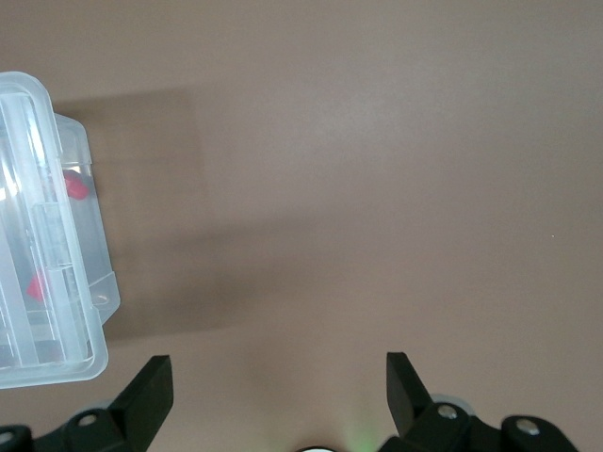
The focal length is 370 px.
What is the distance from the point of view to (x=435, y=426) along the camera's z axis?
0.324 feet

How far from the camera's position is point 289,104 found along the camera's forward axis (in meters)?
0.59

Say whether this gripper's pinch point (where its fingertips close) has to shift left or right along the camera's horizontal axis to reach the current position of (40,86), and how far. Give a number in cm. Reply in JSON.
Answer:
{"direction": "left", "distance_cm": 29.4}

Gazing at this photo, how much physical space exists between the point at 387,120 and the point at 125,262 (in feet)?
1.69

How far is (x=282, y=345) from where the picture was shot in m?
0.67

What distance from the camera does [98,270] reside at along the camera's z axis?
23.69 inches

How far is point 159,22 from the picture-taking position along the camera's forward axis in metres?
0.57

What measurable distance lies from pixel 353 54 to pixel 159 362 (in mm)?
559

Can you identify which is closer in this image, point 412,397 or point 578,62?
point 412,397

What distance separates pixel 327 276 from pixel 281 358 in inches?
7.07

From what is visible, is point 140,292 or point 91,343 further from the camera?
point 140,292

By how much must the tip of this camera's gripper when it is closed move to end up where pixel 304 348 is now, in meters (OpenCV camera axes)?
(0.012, 0.164, 0.506)

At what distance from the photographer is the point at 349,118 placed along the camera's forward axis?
1.945 feet

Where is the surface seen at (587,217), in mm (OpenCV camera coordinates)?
(483, -16, 615)

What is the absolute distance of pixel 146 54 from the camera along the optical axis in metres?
0.58

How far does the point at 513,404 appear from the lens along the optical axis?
68.3 centimetres

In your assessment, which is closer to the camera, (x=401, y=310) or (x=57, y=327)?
(x=57, y=327)

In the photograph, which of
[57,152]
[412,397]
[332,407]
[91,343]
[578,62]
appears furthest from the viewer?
[332,407]

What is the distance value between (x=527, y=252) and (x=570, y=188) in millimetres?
127

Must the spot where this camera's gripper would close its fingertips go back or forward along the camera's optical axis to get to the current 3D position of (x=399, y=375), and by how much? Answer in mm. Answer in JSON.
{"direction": "back", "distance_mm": 35}

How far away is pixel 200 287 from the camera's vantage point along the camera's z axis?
2.137 ft

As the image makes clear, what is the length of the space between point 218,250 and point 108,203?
204mm

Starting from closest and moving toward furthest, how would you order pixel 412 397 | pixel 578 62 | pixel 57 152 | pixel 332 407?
pixel 412 397 < pixel 57 152 < pixel 578 62 < pixel 332 407

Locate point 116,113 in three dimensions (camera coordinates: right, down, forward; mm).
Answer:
(-310, -189, 598)

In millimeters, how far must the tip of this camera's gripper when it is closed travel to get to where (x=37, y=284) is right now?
452

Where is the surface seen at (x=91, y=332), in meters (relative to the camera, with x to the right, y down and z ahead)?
(-0.275, 0.137, 0.470)

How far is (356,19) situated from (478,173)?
1.040 feet
